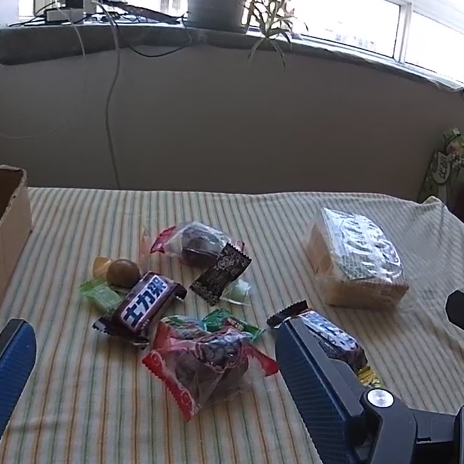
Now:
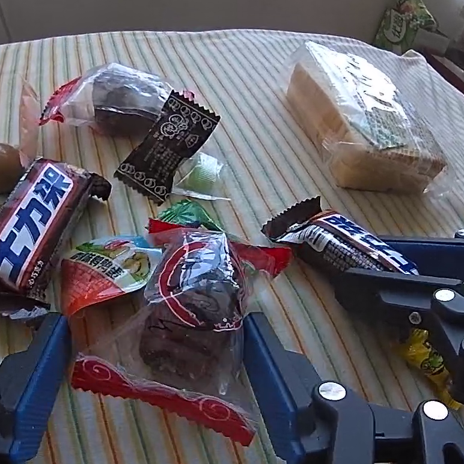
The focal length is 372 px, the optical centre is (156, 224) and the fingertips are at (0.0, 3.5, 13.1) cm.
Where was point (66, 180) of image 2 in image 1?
[164, 285]
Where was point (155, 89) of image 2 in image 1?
[219, 240]
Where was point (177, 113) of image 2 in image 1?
[228, 255]
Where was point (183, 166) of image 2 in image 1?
[228, 285]
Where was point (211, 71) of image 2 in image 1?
[260, 225]
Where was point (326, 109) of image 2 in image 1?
[324, 254]
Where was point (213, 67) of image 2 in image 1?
[262, 222]
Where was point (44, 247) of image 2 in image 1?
[150, 314]
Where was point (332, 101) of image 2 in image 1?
[328, 249]
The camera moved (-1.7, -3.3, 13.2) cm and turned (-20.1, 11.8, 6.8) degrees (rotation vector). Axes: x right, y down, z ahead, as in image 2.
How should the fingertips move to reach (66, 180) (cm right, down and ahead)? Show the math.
Match in image 1: (164, 285)
Lens distortion: small
Corrected for the turn = (164, 285) rotated by (20.1, -11.8, -6.8) degrees = (85, 156)
Parallax in y = 156 - 180 = -24 px
Pixels from centre = 156 - 224 = -68 px
Depth = (focal length * move down - pixels from centre * move ahead) / parallax = (372 * (-3.3) - (-68) * 13.2) / (-24) = (-1227.6 - (-897.6)) / (-24) = -330 / (-24) = 13.8 cm
Right of the camera = (x - centre x) * depth / focal length = (66 - 156) * 13.8 / 372 = -3.3 cm
Down from the camera = (y - centre y) * depth / focal length = (180 - 224) * 13.8 / 372 = -1.6 cm
From the fingertips = (right, down, depth) - fingertips = (-3.3, -1.6, 13.8) - (0.0, 3.5, 13.1) = (-3.3, -5.1, 0.7) cm
Would closing now pinch that exact spot? no
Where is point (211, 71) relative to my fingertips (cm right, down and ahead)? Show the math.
Match in image 1: (260, 225)
Lens distortion: large, but it has little effect on this depth
Corrected for the turn = (260, 225) rotated by (20.1, -11.8, -6.8) degrees = (176, 83)
Parallax in x = 176 - 211 = -35 px
Pixels from centre = 176 - 156 = 20 px
Depth = (focal length * move right - pixels from centre * move ahead) / parallax = (372 * (-1.7) - 20 * 13.2) / (-35) = (-632.4 - 264) / (-35) = -896.4 / (-35) = 25.6 cm
Right of the camera ≈ 4.1 cm
Down from the camera ≈ -11.4 cm
From the fingertips = (right, down, depth) - fingertips = (4.1, -11.4, 25.6) - (0.0, 3.5, 13.1) = (4.1, -14.9, 12.5) cm
Would closing now pinch that exact spot? no
